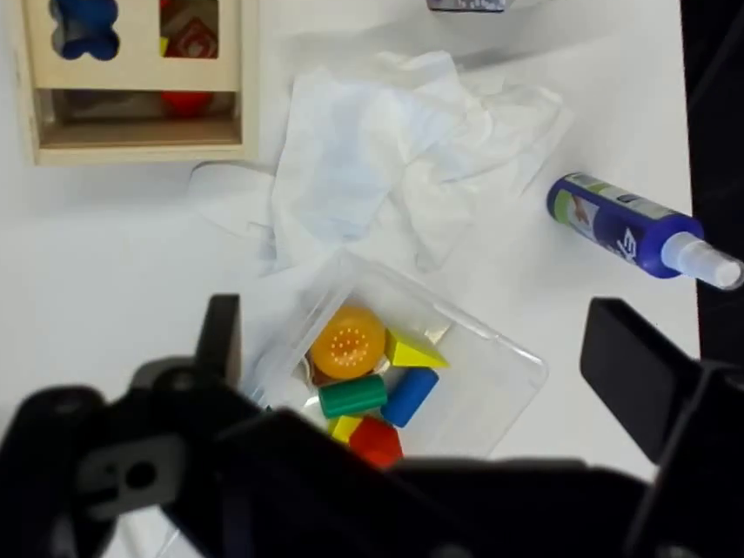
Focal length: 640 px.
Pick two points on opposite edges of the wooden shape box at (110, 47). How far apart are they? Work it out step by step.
True size ≈ 13.4 cm
Edge pixels: (18, 47), (257, 47)
Size in pixels = 257 − 18 = 239 px
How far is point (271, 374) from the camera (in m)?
0.59
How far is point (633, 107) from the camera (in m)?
0.58
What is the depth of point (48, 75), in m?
0.37
